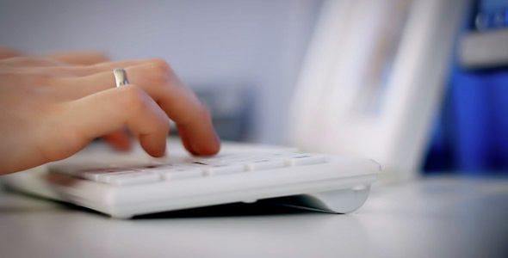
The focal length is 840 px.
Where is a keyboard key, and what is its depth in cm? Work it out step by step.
Location: (129, 178)
Endpoints: (98, 179), (159, 177)
Size in the image = sqrt((159 - 98)**2 + (179 - 177)**2) = 61 px
Actual size ~ 1.9 cm
Distance from the camera = focal length * actual size / size in the image = 840 * 1.9 / 61 = 26.2 cm
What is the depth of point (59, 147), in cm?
28.7
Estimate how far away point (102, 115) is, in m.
0.285
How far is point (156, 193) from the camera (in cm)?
25.8
